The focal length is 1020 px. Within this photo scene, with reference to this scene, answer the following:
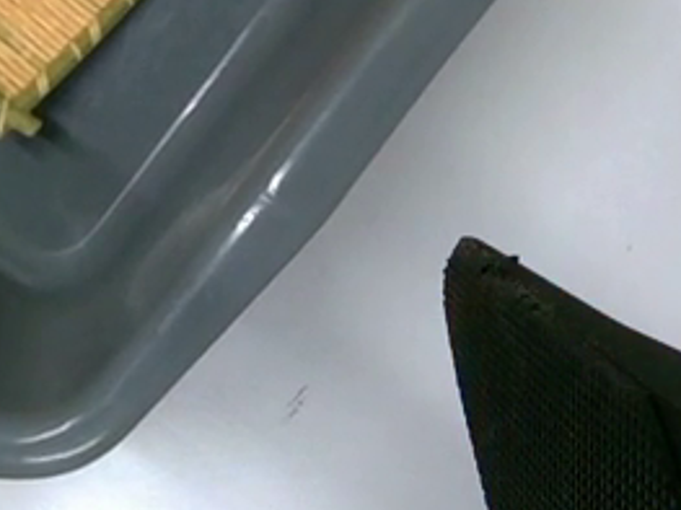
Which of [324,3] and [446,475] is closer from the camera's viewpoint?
[324,3]

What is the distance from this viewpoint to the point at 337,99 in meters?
0.32

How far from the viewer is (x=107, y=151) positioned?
444 mm

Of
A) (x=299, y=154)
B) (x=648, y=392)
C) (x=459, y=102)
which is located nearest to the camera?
(x=648, y=392)

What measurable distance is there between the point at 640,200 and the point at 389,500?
18.4 cm

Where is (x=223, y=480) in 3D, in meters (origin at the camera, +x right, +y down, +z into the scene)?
(-0.055, 0.104, 0.487)

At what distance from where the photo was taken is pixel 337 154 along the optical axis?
1.061 feet

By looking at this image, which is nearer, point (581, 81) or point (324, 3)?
point (324, 3)

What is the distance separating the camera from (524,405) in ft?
0.39

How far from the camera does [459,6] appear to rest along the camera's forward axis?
0.32 meters

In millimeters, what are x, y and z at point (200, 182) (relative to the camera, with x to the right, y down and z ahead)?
(-54, -28, 386)

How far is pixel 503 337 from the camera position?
0.415 feet

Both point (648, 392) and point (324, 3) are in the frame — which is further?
point (324, 3)

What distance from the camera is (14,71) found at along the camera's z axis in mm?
415

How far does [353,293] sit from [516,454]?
1.187ft

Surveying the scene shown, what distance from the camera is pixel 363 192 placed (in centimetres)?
47.8

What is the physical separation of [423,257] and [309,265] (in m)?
0.05

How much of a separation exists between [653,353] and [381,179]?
0.38 m

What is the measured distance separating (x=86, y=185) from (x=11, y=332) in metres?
0.08

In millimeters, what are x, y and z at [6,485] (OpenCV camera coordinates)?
(-154, 107, 469)

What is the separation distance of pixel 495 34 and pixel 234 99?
12.9cm

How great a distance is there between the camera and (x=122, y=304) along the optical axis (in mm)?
357

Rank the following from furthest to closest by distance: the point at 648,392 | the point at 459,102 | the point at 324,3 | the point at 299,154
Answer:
the point at 459,102 > the point at 324,3 > the point at 299,154 > the point at 648,392
